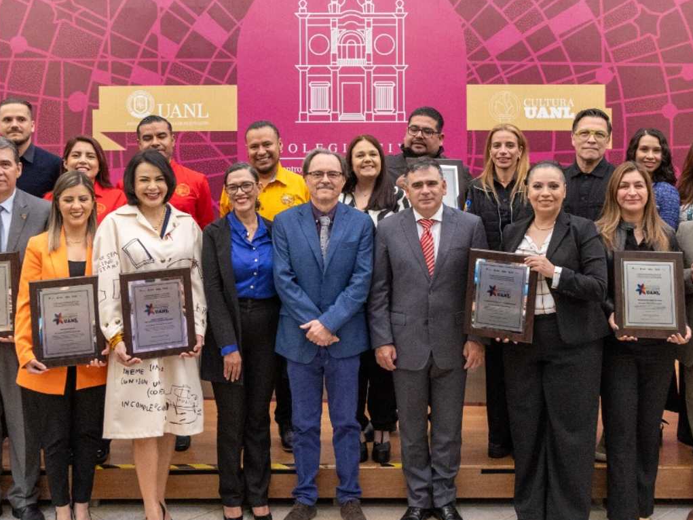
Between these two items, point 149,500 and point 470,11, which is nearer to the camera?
point 149,500

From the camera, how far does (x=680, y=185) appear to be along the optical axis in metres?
4.55

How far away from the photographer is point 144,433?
3618mm

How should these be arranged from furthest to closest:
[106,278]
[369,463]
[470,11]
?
[470,11] → [369,463] → [106,278]

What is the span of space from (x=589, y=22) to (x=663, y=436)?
3292mm

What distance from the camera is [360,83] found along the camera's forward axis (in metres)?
6.37

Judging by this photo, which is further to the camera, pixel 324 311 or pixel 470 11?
pixel 470 11

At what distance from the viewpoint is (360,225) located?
382 cm

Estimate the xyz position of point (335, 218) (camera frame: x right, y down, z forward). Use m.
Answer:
(-0.05, -0.20, 3.81)

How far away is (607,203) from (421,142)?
1270 mm

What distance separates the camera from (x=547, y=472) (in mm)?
3853

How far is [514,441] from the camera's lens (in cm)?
387

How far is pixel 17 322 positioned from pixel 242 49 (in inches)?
134

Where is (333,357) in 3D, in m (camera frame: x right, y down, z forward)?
(-0.06, 0.47, 3.81)

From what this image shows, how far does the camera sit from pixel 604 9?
622 cm

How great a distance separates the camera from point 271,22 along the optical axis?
6302mm

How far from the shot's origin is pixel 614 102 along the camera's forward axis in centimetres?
629

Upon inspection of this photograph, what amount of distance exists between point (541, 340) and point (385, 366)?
0.75 metres

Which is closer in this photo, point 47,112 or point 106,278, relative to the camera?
point 106,278

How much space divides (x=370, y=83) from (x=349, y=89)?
0.18 metres

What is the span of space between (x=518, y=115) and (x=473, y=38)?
71 centimetres

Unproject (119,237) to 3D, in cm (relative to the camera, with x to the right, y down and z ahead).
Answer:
(-103, -10, 363)

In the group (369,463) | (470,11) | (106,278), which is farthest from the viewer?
(470,11)
